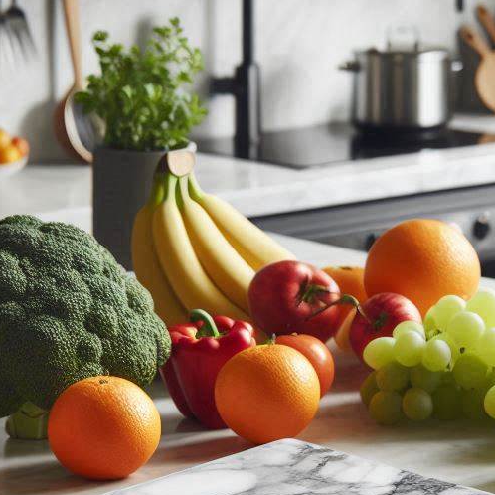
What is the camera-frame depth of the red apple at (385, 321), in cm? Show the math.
Edges: (348, 345), (416, 306)
Actual size across the view ≈ 8.6 cm
Size in the image = √((416 − 348)² + (345 − 306)²) = 78 px
Focal length ≈ 1580 px
Distance from the camera = focal length × actual size ÷ size in the image = 1580 × 8.6 ÷ 78 = 174.2 cm
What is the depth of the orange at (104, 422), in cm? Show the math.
Edges: (47, 428), (161, 428)
Actual size across the view ≈ 10.4 cm
Size in the image = 161 − 47 = 114 px
Distance from the camera = focal length × actual size ÷ size in the image = 1580 × 10.4 ÷ 114 = 144.1 cm
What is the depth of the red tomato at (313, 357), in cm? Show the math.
Edges: (278, 336), (327, 393)
Actual size across the view ≈ 7.8 cm
Size in the image = √((327 − 278)² + (393 − 336)²) = 75 px
Distance from the camera = focal length × actual size ÷ size in the image = 1580 × 7.8 ÷ 75 = 164.3 cm
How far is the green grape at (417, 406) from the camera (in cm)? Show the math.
Edges: (417, 388), (417, 422)
Actual size across the view ≈ 3.4 cm
Size in the image = 422 − 388 = 34 px
Distance from the camera = focal length × actual size ÷ size in the image = 1580 × 3.4 ÷ 34 = 158.0 cm
